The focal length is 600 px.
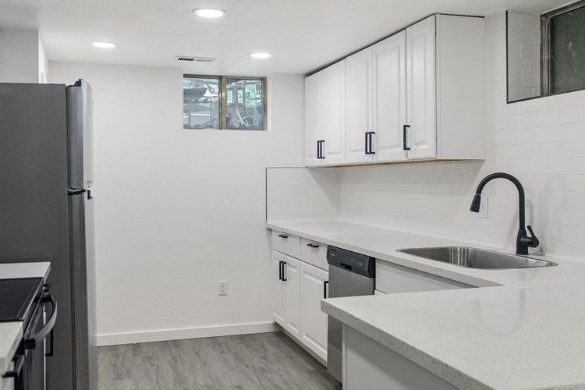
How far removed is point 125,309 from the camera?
4.78m

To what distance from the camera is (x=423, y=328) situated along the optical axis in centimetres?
131

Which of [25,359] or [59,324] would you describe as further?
[59,324]

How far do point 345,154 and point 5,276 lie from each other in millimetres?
2522

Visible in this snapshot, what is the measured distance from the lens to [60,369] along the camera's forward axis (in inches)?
111

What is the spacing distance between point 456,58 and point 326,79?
160 cm

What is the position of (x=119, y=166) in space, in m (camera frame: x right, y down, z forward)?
(-1.35, -0.22, 4.74)

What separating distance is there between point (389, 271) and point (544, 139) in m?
0.98

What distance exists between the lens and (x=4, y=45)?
3548 millimetres

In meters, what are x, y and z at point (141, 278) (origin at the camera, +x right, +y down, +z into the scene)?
(-1.19, 0.66, 4.81)

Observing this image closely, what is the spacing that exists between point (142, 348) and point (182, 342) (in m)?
0.32

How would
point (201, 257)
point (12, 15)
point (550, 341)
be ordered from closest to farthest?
point (550, 341), point (12, 15), point (201, 257)

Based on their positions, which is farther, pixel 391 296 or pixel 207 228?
pixel 207 228

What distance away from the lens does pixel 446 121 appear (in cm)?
316

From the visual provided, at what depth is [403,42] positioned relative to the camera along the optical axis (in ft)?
11.3

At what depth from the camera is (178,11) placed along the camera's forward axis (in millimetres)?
3194

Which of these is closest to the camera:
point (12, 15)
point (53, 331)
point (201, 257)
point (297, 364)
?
point (53, 331)

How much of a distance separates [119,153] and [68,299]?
2124 mm

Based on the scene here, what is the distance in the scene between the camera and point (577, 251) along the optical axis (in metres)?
2.64

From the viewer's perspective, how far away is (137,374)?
13.2 feet

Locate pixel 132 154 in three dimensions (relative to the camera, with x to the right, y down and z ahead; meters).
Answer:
(-1.26, -0.32, 4.77)

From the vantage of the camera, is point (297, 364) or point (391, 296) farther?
point (297, 364)

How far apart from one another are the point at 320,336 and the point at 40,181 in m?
2.03
